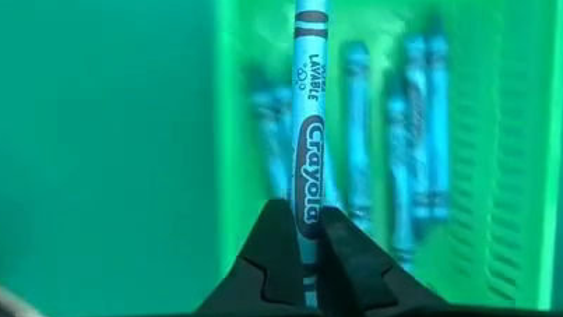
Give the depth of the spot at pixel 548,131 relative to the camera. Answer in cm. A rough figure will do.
15 cm
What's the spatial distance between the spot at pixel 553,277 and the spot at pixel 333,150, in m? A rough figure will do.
0.13 m
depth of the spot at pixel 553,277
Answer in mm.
224 mm
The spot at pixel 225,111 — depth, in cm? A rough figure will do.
14 cm
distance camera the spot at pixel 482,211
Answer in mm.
184 mm
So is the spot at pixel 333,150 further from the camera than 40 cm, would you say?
no
